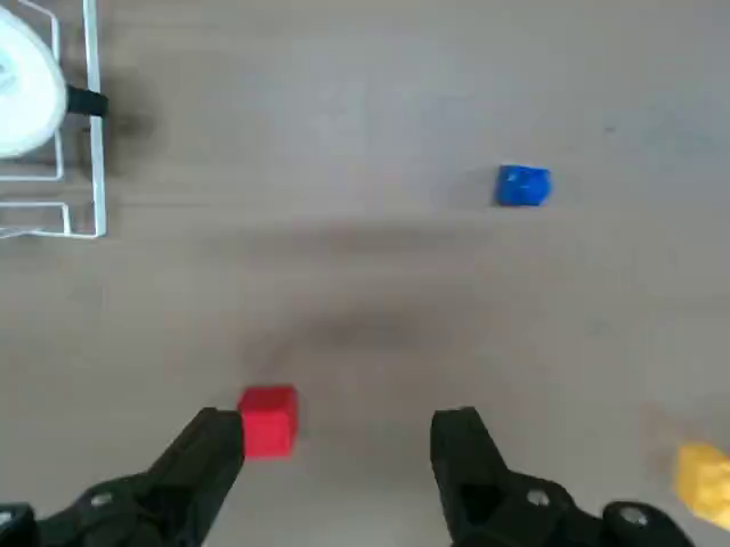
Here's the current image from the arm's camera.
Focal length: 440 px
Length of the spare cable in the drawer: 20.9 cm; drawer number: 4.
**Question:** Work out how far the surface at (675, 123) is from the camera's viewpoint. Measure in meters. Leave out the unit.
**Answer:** 0.391

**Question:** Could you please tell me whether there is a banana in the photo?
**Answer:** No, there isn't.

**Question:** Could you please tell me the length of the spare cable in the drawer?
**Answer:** 20.9 cm

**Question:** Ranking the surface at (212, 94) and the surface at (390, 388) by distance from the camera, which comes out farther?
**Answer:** surface at (390, 388)

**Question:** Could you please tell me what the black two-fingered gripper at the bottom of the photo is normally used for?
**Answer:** It is normally used for grasping and moving objects.

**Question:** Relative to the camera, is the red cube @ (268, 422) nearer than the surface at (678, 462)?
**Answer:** Yep

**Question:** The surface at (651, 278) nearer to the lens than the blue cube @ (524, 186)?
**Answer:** Nope

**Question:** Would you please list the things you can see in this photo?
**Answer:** There is a red block, a blue block, a yellow block, a white wire rack with a round white object, and two black gripper fingers on a greyish surface.

